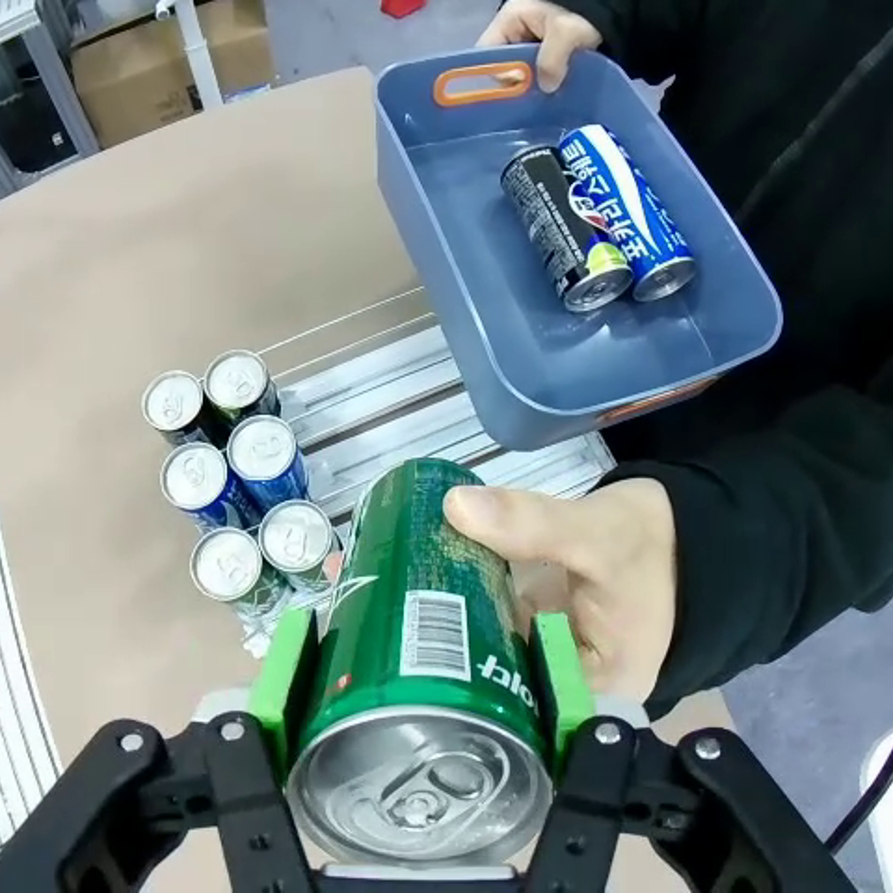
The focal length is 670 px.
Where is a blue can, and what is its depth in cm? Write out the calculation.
Position in the image: (265, 451)
Edge pixels: (236, 472), (298, 451)
Apparent size = √((298 − 236)² + (472 − 451)²) = 65 px
True size ≈ 4.8 cm
Distance = focal length × true size ÷ apparent size = 670 × 4.8 ÷ 65 = 49.5 cm
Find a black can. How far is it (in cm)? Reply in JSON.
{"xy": [590, 274], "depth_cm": 40.1}
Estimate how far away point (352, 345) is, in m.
0.67
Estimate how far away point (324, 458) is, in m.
0.63
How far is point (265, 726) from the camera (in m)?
0.12
